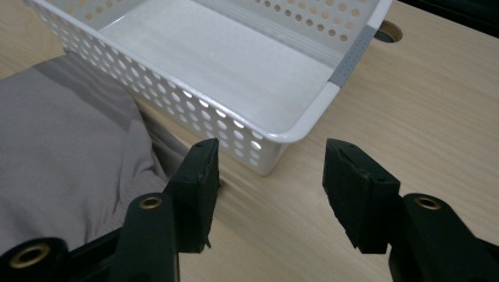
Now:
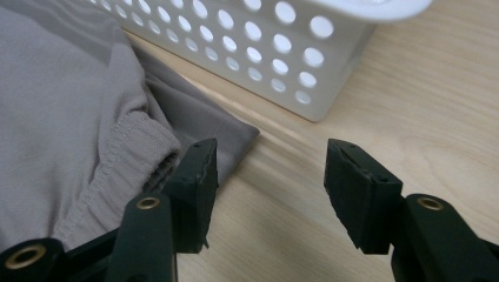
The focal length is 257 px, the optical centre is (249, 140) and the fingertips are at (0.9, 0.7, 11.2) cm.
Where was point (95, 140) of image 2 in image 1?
[117, 185]
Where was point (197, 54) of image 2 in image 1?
[187, 124]
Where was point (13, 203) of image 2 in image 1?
[60, 224]
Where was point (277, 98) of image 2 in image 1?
[238, 158]
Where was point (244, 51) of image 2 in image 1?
[217, 131]
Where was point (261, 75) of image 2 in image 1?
[228, 145]
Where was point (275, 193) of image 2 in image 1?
[237, 227]
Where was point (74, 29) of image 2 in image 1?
[100, 98]
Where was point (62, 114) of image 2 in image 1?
[90, 162]
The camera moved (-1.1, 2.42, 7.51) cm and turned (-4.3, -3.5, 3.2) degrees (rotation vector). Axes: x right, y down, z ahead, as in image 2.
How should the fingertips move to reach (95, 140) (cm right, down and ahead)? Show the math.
Match in image 1: (117, 185)
Lens distortion: small
Corrected for the turn = (117, 185) rotated by (4.3, 3.5, -3.2) degrees = (140, 171)
Shift in x = 140 - 95 = 45 px
Pixels from centre = 140 - 249 = -109 px
Depth = (focal length * move right - pixels from centre * move ahead) / shift = (257 * (-1.1) - (-109) * 7.51) / 45 = (-282.7 - (-818.59)) / 45 = 535.89 / 45 = 11.9 cm
Right of the camera = (x - centre x) * depth / focal length = (95 - 249) * 11.9 / 257 = -7.1 cm
Down from the camera = (y - centre y) * depth / focal length = (140 - 140) * 11.9 / 257 = 0.0 cm
From the fingertips = (right, down, depth) - fingertips = (-7.1, 0.0, 11.9) - (0.9, 0.7, 11.2) = (-8.0, -0.7, 0.7) cm
Would the fingertips close on that exact spot? no
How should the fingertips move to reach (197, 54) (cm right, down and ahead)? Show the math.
Match in image 1: (187, 124)
Lens distortion: small
Corrected for the turn = (187, 124) rotated by (4.3, 3.5, -3.2) degrees = (202, 108)
Shift in y = 108 - 54 = 54 px
Pixels from centre = 108 - 140 = -32 px
Depth = (focal length * move down - pixels from centre * move ahead) / shift = (257 * 2.42 - (-32) * 7.51) / 54 = (621.94 - (-240.32)) / 54 = 862.26 / 54 = 16.0 cm
Right of the camera = (x - centre x) * depth / focal length = (197 - 249) * 16.0 / 257 = -3.2 cm
Down from the camera = (y - centre y) * depth / focal length = (54 - 140) * 16.0 / 257 = -5.4 cm
From the fingertips = (right, down, depth) - fingertips = (-3.2, -5.4, 16.0) - (0.9, 0.7, 11.2) = (-4.1, -6.1, 4.8) cm
Would the fingertips close on that exact spot? no
